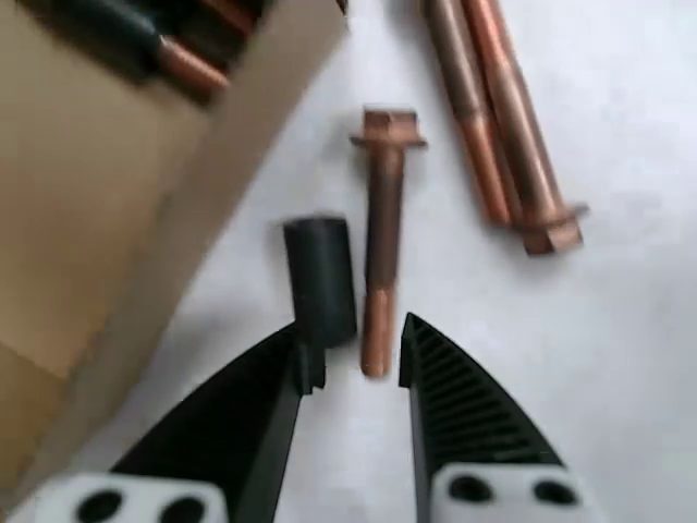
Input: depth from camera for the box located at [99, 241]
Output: 5.8 in
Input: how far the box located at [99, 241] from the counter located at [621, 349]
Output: 6.1 in
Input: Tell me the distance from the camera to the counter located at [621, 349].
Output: 5.5 in
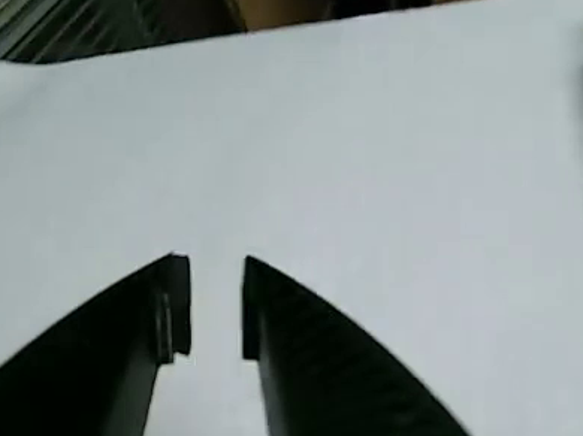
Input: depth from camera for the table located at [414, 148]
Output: 13.4 in
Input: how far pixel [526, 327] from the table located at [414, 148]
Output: 4.5 in
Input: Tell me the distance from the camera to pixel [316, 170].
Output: 13.7 in
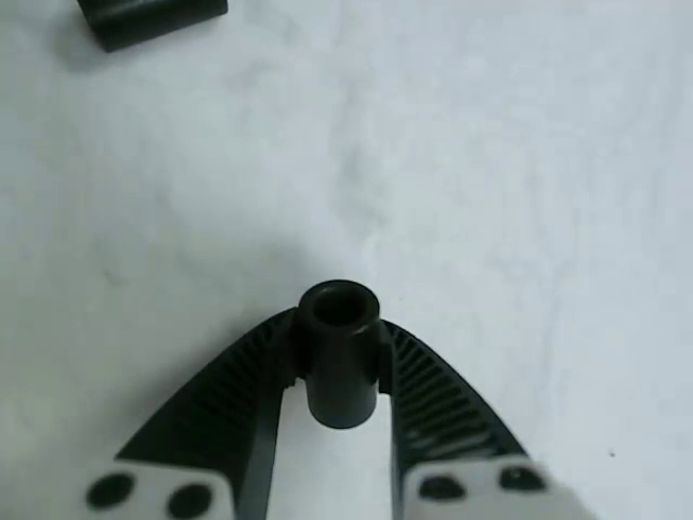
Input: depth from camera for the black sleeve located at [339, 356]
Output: 4.3 in
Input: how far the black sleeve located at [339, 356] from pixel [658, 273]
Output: 4.4 in
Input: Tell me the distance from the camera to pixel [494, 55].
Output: 6.0 in
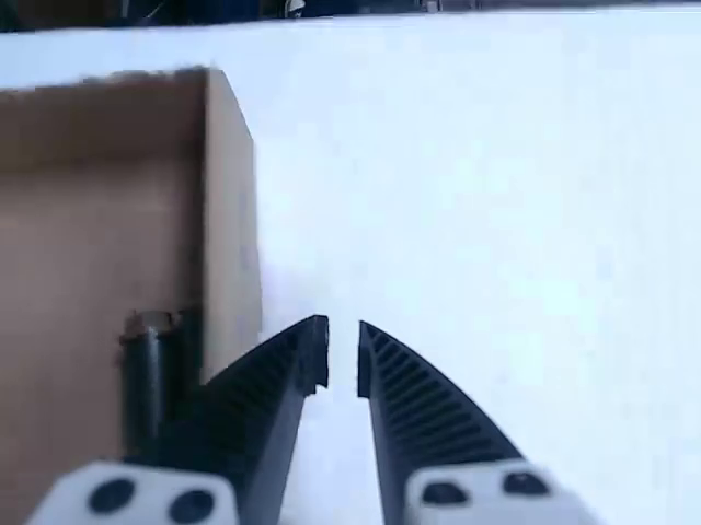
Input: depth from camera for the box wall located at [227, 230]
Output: 6.0 in
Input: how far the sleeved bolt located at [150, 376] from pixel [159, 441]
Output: 3.3 in
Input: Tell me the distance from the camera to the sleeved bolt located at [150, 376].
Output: 6.3 in
